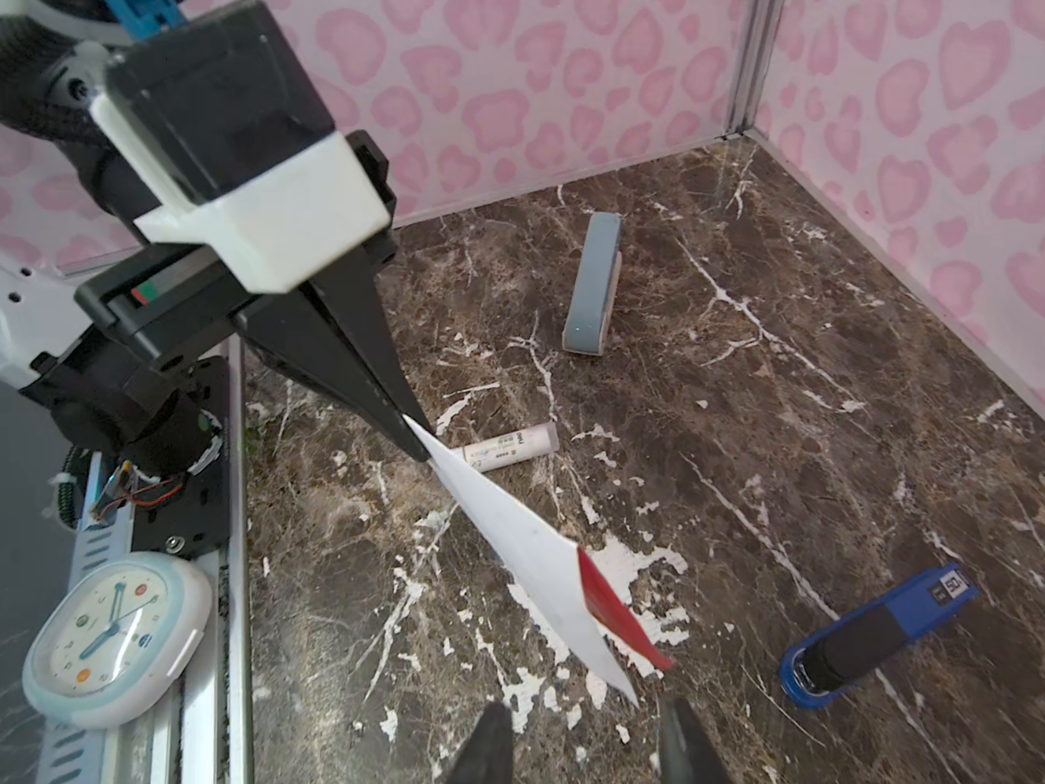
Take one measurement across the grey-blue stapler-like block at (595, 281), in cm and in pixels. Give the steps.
Physical span ~ 15.2 cm
Edges: (581, 353), (609, 212)
Span in pixels = sqrt((609 - 581)**2 + (353 - 212)**2) = 144 px
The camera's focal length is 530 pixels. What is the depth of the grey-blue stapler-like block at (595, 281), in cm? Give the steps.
Distance from the camera = focal length * physical span / span in pixels = 530 * 15.2 / 144 = 55.9 cm
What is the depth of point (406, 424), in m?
0.201
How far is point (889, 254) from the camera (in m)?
0.647
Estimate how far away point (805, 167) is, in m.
0.742
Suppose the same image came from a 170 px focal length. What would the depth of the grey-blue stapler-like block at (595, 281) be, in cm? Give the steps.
Distance from the camera = focal length * physical span / span in pixels = 170 * 15.2 / 144 = 17.9 cm
